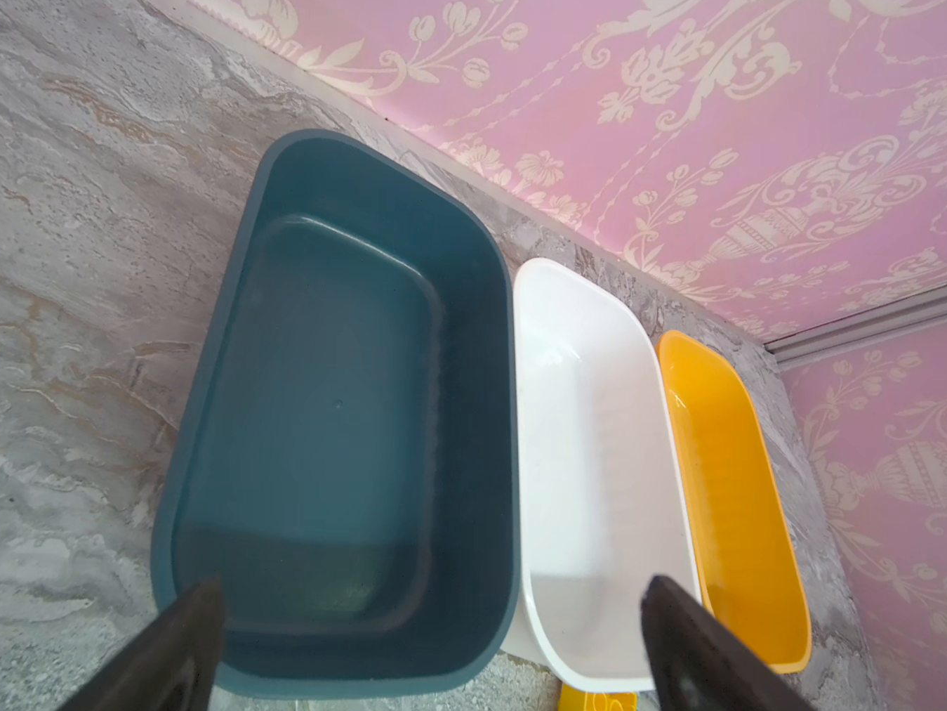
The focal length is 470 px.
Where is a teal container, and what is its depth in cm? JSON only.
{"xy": [342, 491], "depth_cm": 25.8}
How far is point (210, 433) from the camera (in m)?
0.230
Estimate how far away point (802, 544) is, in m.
0.579
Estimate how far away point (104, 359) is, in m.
0.218
